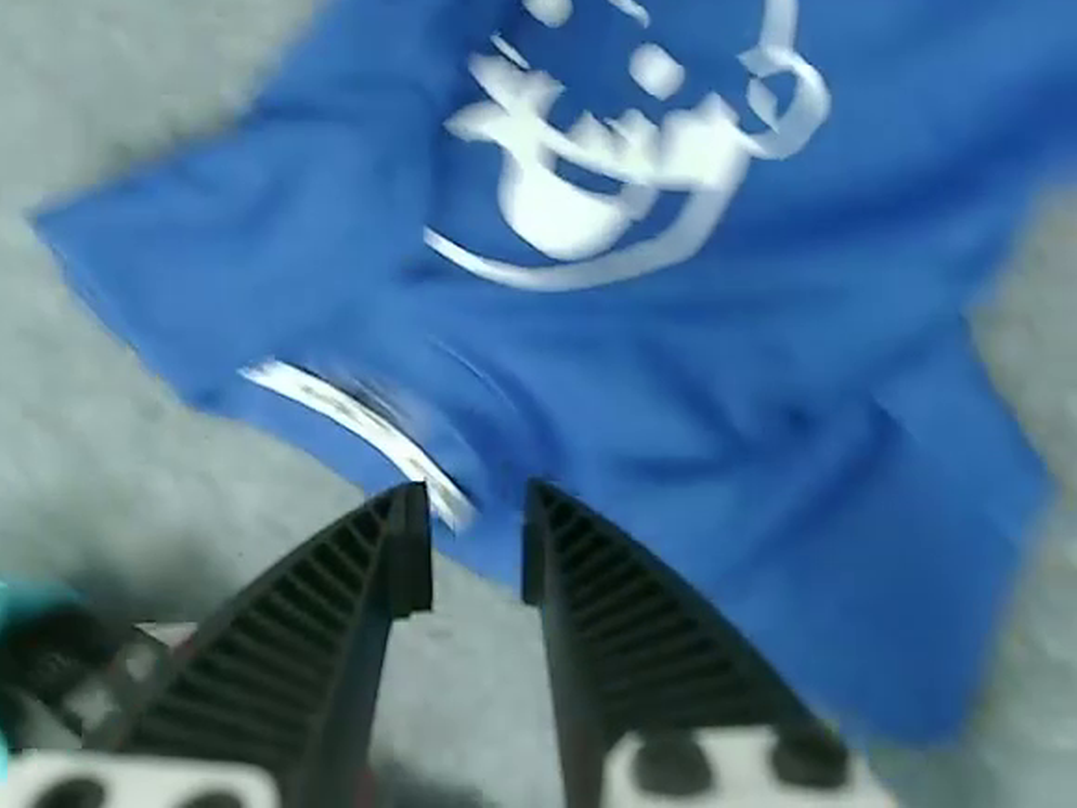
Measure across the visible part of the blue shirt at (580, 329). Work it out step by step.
True span ≈ 26.8 cm
Edges: (112, 329), (970, 329)
Span in the image = 970 − 112 = 858 px
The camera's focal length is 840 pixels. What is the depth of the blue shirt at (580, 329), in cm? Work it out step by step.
Distance from the camera = focal length × true span / span in the image = 840 × 26.8 / 858 = 26.2 cm
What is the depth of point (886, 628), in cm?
25.4
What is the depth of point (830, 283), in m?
0.250
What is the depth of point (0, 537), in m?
0.322
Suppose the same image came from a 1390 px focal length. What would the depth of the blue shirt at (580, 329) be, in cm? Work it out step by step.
Distance from the camera = focal length × true span / span in the image = 1390 × 26.8 / 858 = 43.4 cm
